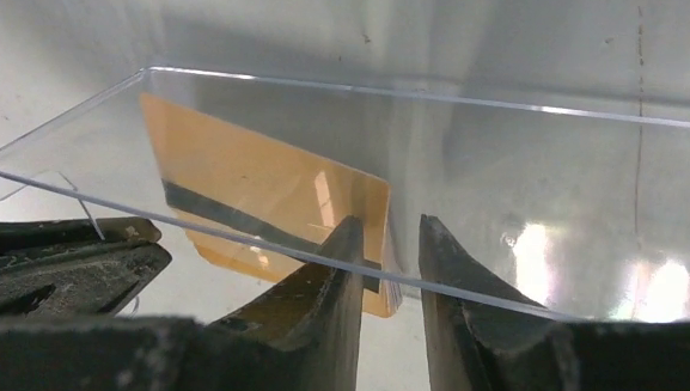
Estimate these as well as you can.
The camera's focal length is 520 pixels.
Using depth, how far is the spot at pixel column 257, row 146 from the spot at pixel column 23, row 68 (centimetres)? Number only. 11
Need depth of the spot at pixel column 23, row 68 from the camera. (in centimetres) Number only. 22
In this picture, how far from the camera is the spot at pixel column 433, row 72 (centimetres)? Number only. 13
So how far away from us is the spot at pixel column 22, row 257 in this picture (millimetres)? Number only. 166
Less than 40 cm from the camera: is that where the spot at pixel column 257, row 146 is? Yep
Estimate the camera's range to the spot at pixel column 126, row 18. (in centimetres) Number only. 17
